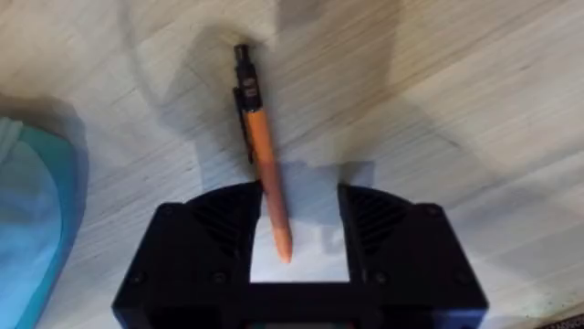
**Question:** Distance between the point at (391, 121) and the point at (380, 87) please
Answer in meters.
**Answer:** 0.021 meters

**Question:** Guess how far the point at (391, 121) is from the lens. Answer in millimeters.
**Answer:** 187 millimeters

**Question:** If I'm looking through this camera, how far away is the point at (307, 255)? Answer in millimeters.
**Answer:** 236 millimeters

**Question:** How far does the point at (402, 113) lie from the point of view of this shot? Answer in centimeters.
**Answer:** 18.5 centimeters

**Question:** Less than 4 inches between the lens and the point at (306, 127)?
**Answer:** no

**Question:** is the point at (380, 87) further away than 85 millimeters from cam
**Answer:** yes

